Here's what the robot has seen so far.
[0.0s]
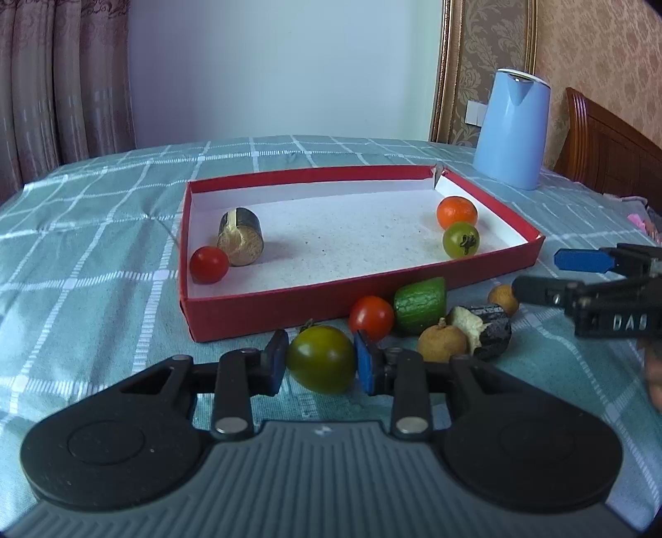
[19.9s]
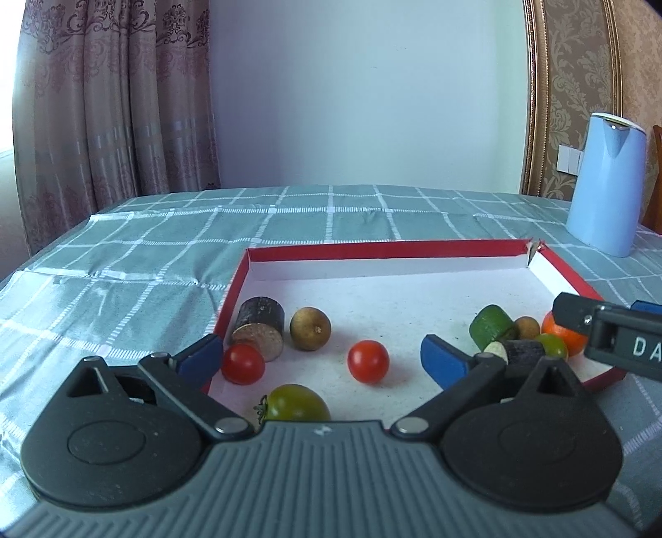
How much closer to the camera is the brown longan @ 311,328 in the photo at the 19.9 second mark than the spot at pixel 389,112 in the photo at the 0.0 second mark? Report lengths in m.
0.864 metres
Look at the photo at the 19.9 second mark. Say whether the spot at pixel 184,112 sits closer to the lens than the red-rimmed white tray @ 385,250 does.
No
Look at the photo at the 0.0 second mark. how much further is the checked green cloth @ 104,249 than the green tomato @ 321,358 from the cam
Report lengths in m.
0.108 metres
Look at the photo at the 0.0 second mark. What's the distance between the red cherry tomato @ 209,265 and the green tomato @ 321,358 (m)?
0.114 metres
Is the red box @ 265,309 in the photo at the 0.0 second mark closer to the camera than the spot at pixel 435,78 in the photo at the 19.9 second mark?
Yes
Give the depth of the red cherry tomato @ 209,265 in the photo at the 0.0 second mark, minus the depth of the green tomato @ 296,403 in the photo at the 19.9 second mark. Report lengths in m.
0.062 metres
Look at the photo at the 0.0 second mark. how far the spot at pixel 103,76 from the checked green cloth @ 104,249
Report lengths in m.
1.102 metres
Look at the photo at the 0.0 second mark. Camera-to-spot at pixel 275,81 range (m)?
1.005 metres
